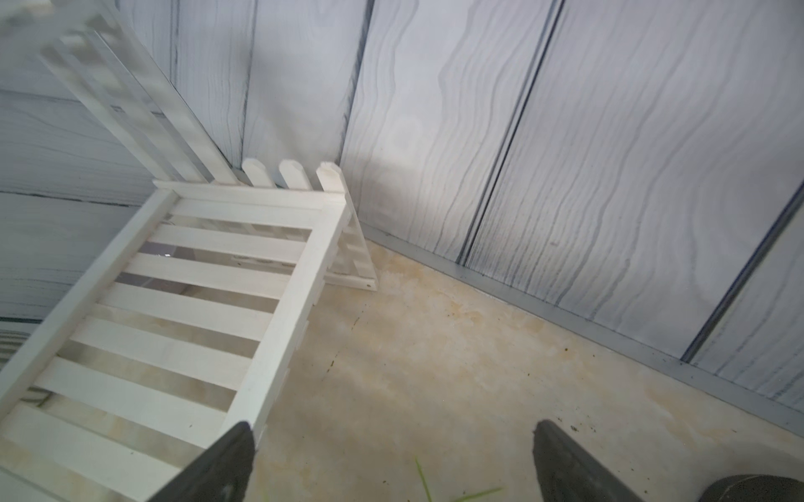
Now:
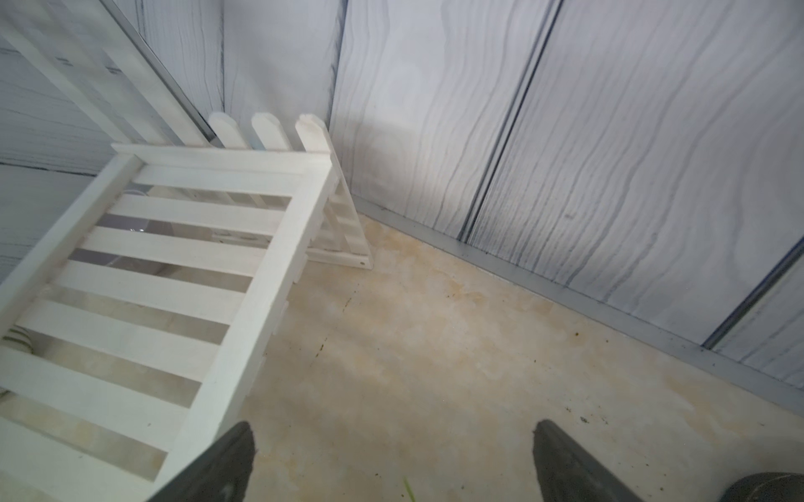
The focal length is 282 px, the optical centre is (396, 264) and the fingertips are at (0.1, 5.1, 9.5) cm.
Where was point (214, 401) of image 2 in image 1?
[248, 407]
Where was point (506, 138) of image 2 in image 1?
[496, 177]
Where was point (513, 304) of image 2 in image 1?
[508, 322]
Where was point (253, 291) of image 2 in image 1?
[279, 312]
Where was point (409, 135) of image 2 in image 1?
[412, 173]
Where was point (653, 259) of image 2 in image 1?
[628, 281]
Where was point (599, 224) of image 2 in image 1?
[580, 250]
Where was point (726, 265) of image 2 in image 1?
[690, 286]
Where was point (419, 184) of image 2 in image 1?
[420, 214]
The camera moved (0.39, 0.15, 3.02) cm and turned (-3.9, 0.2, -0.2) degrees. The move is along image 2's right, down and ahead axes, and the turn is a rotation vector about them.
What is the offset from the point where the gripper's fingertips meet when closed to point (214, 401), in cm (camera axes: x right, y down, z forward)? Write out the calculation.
Match in image 1: (248, 407)
Lens distortion: small
With the camera's turn undone = (248, 407) rotated by (3.9, -0.2, 0.2) degrees = (251, 383)
Disparity in x = 251 - 214 = 37 px
Pixels from centre = 251 - 396 = -145 px
Depth = (focal length × move right - pixels from centre × move ahead) / disparity = (282 × 0.39 - (-145) × 3.02) / 37 = (109.98 - (-437.9)) / 37 = 547.88 / 37 = 14.8 cm
Right of the camera ≈ -9.6 cm
Down from the camera ≈ 6.7 cm
From the fingertips = (right, down, depth) - fingertips = (-9.6, 6.7, 14.8) - (0.1, 5.1, 9.5) = (-9.7, 1.6, 5.3) cm
Would closing now pinch that exact spot? no
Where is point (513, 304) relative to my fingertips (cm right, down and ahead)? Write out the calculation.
Match in image 1: (508, 322)
Lens distortion: small
With the camera's turn undone = (508, 322) rotated by (3.9, -0.2, 0.2) degrees = (505, 303)
Disparity in x = 505 - 513 = -8 px, too small to triangulate
Depth by eye ≈ 28.5 cm
Right of the camera ≈ 11.9 cm
Down from the camera ≈ 3.7 cm
From the fingertips = (right, down, depth) - fingertips = (11.9, 3.7, 28.5) - (0.1, 5.1, 9.5) = (11.8, -1.4, 19.0) cm
Would closing now pinch that exact spot? no
